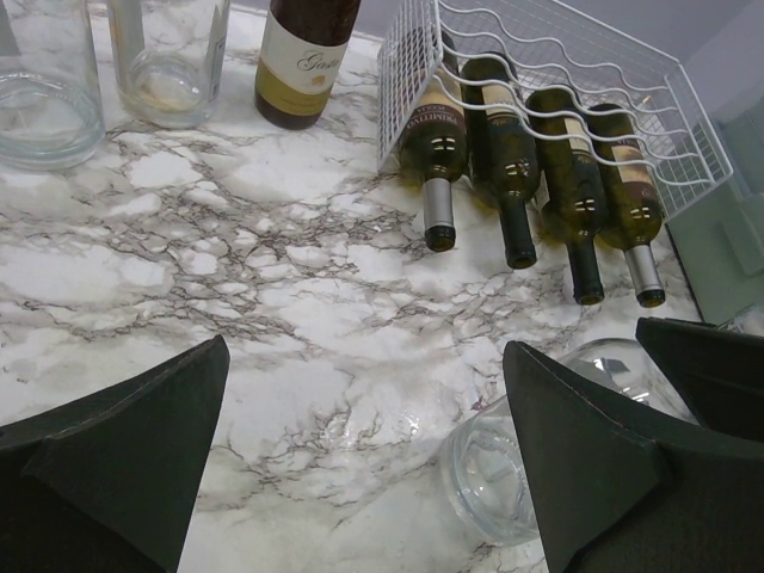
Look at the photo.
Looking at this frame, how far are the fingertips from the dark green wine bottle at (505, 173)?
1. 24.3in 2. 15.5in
2. 15.5in
